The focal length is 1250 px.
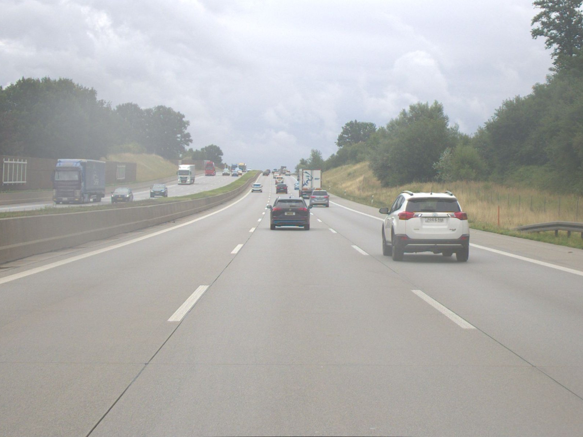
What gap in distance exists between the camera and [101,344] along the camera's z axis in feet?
41.7

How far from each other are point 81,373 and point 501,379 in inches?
141

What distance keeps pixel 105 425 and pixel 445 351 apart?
487 centimetres

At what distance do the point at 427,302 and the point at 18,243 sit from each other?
526 inches

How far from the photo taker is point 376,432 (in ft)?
26.9

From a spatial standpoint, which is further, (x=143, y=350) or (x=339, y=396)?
(x=143, y=350)

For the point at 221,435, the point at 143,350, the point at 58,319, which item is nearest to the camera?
the point at 221,435

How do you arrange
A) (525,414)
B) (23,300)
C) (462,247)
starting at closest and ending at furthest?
(525,414) → (23,300) → (462,247)

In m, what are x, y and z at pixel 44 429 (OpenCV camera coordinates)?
(-1.61, 1.37, 8.18)

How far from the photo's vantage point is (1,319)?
595 inches

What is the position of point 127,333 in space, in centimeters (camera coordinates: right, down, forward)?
(-179, 125, 1367)

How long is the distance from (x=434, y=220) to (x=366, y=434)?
65.1ft

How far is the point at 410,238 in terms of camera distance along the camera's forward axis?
1120 inches

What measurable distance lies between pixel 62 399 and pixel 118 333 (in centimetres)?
435

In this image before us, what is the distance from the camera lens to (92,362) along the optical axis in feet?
37.4

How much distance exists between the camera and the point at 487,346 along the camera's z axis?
42.3 feet

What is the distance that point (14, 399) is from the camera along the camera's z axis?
9287mm

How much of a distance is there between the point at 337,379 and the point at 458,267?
55.0 ft

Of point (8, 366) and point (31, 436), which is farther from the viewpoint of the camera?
point (8, 366)

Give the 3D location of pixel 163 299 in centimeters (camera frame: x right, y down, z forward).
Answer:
(-184, 116, 1799)

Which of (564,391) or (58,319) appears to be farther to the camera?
(58,319)

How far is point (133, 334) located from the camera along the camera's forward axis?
13649 mm

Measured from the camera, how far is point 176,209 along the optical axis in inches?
2655
